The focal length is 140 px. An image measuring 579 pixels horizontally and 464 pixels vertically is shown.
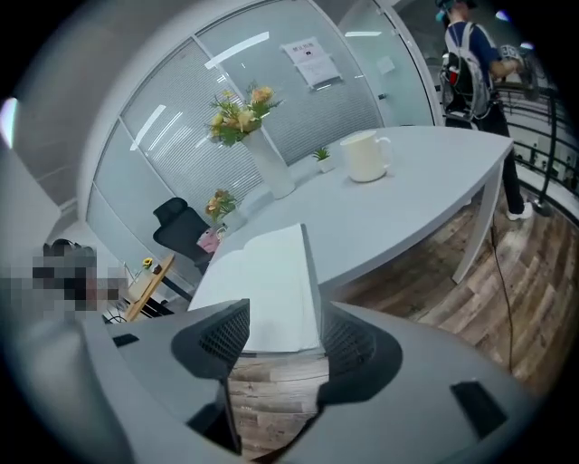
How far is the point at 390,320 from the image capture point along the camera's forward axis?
2.45 inches

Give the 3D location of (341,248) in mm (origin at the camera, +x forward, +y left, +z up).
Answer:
(174, -73, -20)

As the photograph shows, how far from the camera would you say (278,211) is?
0.391m

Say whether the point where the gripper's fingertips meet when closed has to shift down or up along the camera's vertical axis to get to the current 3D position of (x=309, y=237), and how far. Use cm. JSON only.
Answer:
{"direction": "up", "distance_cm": 4.7}

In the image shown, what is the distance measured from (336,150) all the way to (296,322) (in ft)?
2.477

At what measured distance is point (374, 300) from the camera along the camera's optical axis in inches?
27.92

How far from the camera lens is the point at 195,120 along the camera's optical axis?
0.832 m

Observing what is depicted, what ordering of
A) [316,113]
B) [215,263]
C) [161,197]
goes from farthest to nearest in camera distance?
[161,197]
[316,113]
[215,263]

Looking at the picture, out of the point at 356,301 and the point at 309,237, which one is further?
the point at 356,301

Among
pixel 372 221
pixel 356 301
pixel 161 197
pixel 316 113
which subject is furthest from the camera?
pixel 161 197

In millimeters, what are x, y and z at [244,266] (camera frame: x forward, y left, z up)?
(253, 81, -63)

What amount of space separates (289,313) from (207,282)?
0.820ft

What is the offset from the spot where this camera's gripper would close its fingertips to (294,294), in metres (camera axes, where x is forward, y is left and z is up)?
(0.047, -0.016, -0.019)

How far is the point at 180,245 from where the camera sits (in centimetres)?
97.6

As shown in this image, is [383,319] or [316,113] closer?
[383,319]

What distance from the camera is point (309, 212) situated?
0.952ft

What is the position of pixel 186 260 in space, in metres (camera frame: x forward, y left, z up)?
(1.606, 1.362, -0.360)

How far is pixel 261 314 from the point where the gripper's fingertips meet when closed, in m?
0.070

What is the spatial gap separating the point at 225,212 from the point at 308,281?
37.9 centimetres

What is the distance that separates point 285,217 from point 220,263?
7.96 inches

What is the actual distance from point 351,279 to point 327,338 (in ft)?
0.262

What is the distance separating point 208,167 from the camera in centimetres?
107.2

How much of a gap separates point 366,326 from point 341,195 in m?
0.261

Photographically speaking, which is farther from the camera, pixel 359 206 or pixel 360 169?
pixel 360 169

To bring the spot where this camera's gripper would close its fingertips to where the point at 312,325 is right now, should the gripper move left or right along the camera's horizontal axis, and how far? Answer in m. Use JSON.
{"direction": "right", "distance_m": 0.031}

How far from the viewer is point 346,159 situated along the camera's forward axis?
10.41 inches

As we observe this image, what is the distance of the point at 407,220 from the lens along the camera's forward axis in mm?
142
